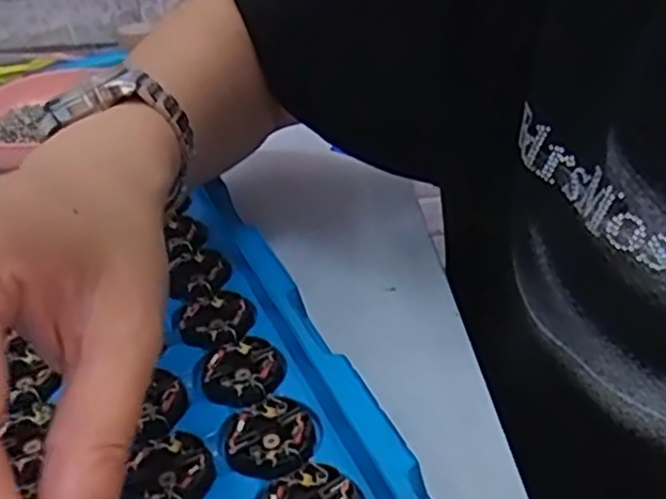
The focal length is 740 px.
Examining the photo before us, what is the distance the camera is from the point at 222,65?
35.8 centimetres

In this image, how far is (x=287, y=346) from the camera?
30.6 centimetres

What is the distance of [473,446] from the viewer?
0.277 meters

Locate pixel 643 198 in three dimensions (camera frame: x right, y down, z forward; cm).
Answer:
(9.5, -1.6, 22.3)

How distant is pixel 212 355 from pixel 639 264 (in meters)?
0.168

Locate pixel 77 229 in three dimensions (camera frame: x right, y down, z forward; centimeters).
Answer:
(-6.3, -0.5, 18.5)

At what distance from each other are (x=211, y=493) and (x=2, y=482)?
0.111 metres

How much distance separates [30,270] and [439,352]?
198 mm

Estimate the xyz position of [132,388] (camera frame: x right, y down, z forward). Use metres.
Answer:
(-0.048, 0.033, 0.179)

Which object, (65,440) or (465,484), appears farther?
(465,484)

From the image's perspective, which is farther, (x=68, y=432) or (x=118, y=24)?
(x=118, y=24)

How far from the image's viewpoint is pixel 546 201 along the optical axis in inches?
10.33

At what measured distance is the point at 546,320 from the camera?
0.863ft

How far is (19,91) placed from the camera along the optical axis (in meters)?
0.543

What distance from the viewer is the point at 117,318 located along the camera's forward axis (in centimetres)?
18.3

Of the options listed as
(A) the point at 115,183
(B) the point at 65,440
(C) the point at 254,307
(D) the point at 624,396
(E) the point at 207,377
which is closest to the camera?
(B) the point at 65,440

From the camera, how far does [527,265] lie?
27.1cm

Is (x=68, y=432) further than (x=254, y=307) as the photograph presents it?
No

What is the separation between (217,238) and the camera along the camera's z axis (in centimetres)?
37.4

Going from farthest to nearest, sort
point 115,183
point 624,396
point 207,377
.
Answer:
1. point 207,377
2. point 624,396
3. point 115,183

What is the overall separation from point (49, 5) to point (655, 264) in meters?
0.601
